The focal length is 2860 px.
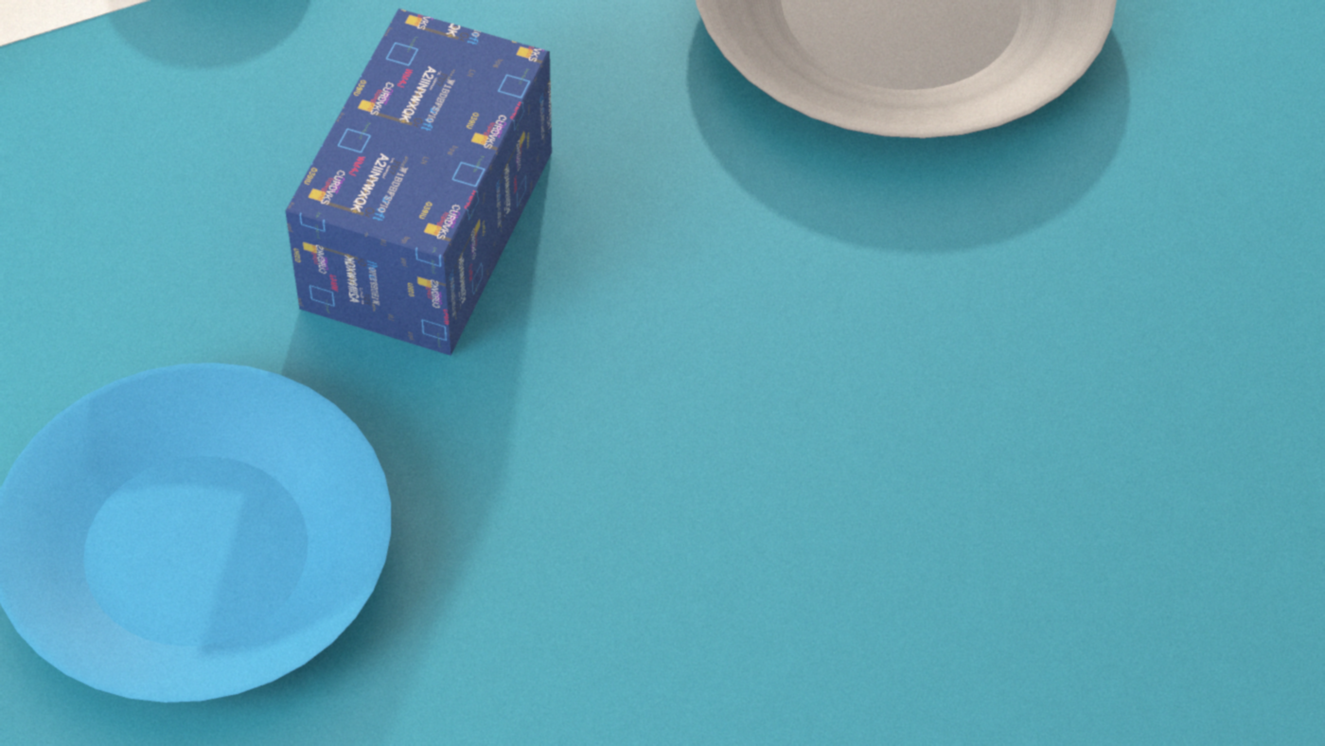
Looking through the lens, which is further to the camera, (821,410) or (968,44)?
(968,44)

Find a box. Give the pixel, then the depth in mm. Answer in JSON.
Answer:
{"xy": [421, 181], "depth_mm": 1252}

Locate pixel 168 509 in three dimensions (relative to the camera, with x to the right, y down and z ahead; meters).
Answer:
(-0.213, 0.059, 1.233)

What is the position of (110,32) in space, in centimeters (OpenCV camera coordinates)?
(-27.0, -16.6, 139.6)

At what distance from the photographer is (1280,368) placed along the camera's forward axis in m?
1.292

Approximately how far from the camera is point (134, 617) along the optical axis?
1.202 meters

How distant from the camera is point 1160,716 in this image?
3.898ft

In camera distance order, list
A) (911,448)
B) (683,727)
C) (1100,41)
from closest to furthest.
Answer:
1. (683,727)
2. (911,448)
3. (1100,41)

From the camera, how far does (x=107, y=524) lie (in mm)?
1228

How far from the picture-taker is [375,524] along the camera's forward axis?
1.211 meters

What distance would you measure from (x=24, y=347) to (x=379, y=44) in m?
0.211

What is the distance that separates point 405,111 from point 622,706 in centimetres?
28.7

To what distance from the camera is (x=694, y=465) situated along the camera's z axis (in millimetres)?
1256

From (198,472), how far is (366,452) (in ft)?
0.252

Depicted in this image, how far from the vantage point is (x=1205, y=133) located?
1.371m

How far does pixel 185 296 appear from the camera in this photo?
1.304m

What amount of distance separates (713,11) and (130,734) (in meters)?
0.456

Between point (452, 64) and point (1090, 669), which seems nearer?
point (1090, 669)
